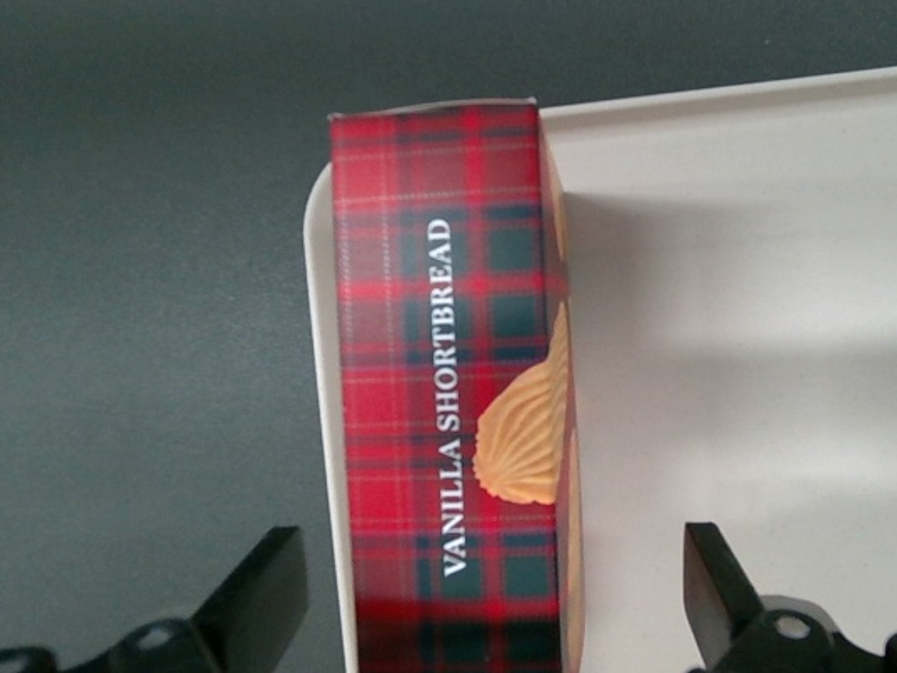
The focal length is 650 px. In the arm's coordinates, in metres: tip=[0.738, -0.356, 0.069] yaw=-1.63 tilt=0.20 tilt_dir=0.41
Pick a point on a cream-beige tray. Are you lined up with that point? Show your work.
Cream-beige tray: at (802, 413)
Spot straight below the gripper: (490, 528)
Offset right in the picture: about 0.095 m
Offset up in the picture: about 0.022 m
Picture right, in the arm's axes = (cos(yaw), sin(yaw)) = (cos(-1.63), sin(-1.63)) = (-0.059, -0.998)
Picture up, in the arm's axes = (-sin(yaw), cos(yaw)) = (0.998, -0.059)
Move = offset right * picture right + offset up * picture up = 0.095 * (-0.059, -0.998) + 0.022 * (0.998, -0.059) = (0.016, -0.096) m
Target = tip + move = (0.738, -0.356) + (0.016, -0.096) = (0.754, -0.452) m
Distance to move = sqrt(0.016^2 + (-0.096)^2) = 0.097 m
Lined up (within 0.02 m)? 0.097 >= 0.02, so no
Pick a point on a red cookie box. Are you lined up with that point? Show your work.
Red cookie box: at (442, 413)
Spot straight below the gripper: (490, 528)
Offset right in the picture: about -0.002 m
Offset up in the picture: about 0.035 m
Picture right, in the arm's axes = (cos(yaw), sin(yaw)) = (cos(-1.63), sin(-1.63)) = (-0.059, -0.998)
Picture up, in the arm's axes = (-sin(yaw), cos(yaw)) = (0.998, -0.059)
Move = offset right * picture right + offset up * picture up = -0.002 * (-0.059, -0.998) + 0.035 * (0.998, -0.059) = (0.035, 0.000) m
Target = tip + move = (0.738, -0.356) + (0.035, 0.000) = (0.773, -0.356) m
Distance to move = sqrt(0.035^2 + 0.000^2) = 0.035 m
Lined up (within 0.02 m)? 0.035 >= 0.02, so no
